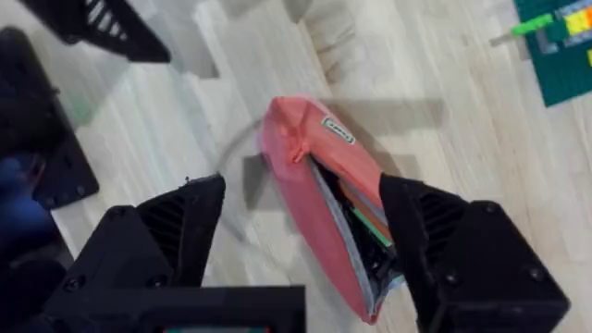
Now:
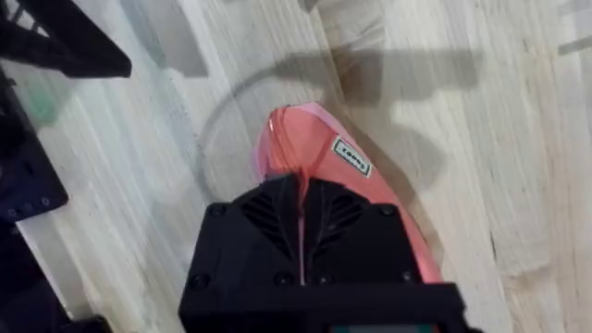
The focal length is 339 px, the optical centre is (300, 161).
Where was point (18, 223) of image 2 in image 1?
[52, 211]
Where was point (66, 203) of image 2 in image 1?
[97, 190]
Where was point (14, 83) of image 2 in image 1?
[58, 92]
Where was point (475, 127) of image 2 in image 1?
[434, 106]
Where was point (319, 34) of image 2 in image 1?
[306, 40]
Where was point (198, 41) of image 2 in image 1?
[210, 50]
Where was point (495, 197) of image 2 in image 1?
[457, 163]
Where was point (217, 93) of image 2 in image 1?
[226, 91]
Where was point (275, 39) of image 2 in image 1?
[271, 45]
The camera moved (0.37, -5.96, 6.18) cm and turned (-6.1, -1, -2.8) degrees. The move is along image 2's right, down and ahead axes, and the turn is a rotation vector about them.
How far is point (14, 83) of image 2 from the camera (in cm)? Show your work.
Match in image 1: (58, 92)
Lens distortion: small
With the camera's turn undone = (58, 92) rotated by (6.1, 1, 2.8) degrees = (64, 43)
Parallax in x = 64 - 14 = 50 px
Pixels from centre = 64 - 300 = -236 px
Depth = (focal length × move right - pixels from centre × move ahead) / parallax = (339 × 0.37 - (-236) × 6.18) / 50 = (125.43 - (-1458.48)) / 50 = 1583.91 / 50 = 31.7 cm
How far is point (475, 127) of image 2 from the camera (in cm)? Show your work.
Match in image 1: (434, 106)
Lens distortion: small
With the camera's turn undone = (434, 106) rotated by (6.1, 1, 2.8) degrees = (448, 75)
Parallax in y = 75 - 127 = -52 px
Pixels from centre = 75 - 161 = -86 px
Depth = (focal length × move down - pixels from centre × move ahead) / parallax = (339 × (-5.96) - (-86) × 6.18) / (-52) = (-2020.44 - (-531.48)) / (-52) = -1488.96 / (-52) = 28.6 cm
